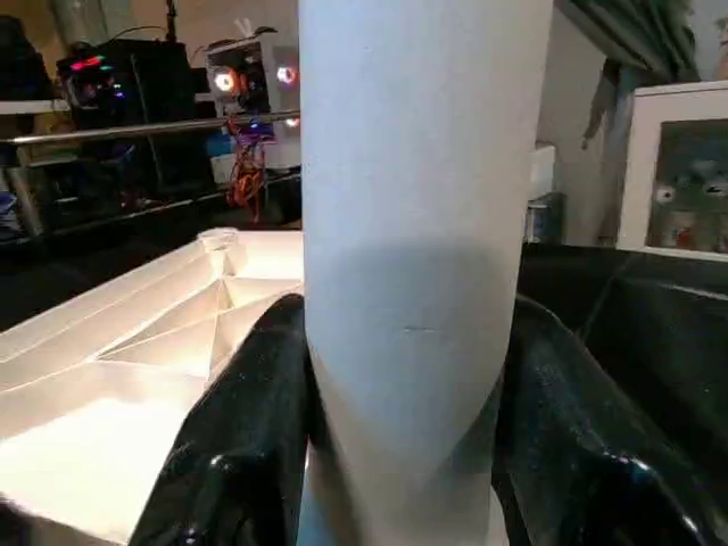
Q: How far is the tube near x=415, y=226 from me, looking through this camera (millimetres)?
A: The depth is 73 millimetres.
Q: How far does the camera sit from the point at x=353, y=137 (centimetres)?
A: 7.2 centimetres or so.
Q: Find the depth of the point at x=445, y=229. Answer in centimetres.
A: About 7.4 centimetres from the camera.
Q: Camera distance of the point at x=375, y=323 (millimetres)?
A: It's roughly 79 millimetres from the lens.
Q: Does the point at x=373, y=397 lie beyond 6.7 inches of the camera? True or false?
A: False
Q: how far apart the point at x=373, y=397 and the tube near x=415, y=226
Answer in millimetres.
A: About 34 millimetres, straight-line.
